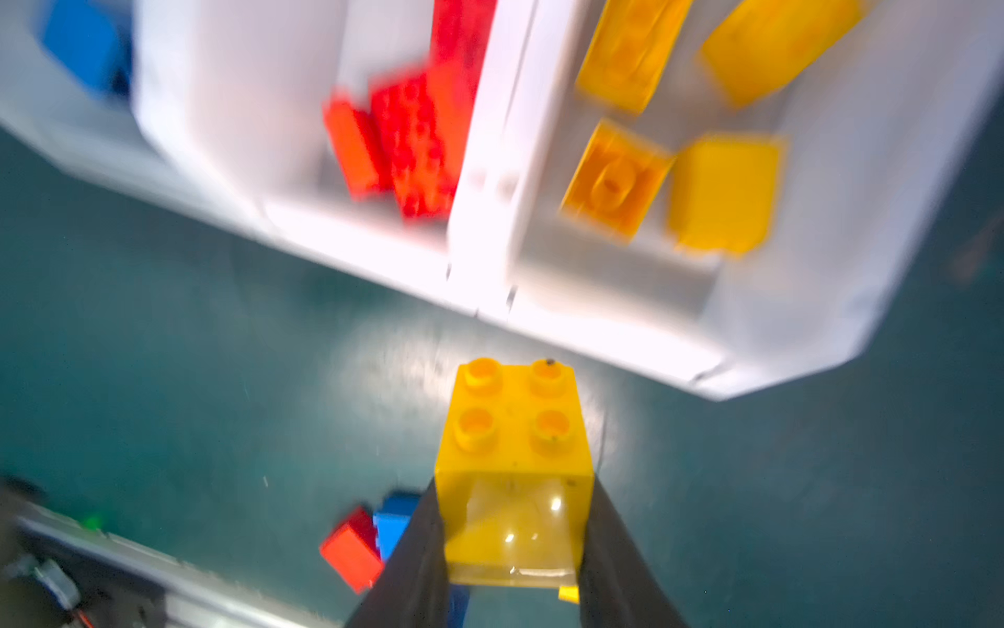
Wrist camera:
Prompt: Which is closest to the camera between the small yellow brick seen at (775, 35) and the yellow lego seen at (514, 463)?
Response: The yellow lego is nearer.

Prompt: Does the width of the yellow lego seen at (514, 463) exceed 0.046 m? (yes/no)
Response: no

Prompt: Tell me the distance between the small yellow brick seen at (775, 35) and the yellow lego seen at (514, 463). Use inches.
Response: Straight line: 6.5 in.

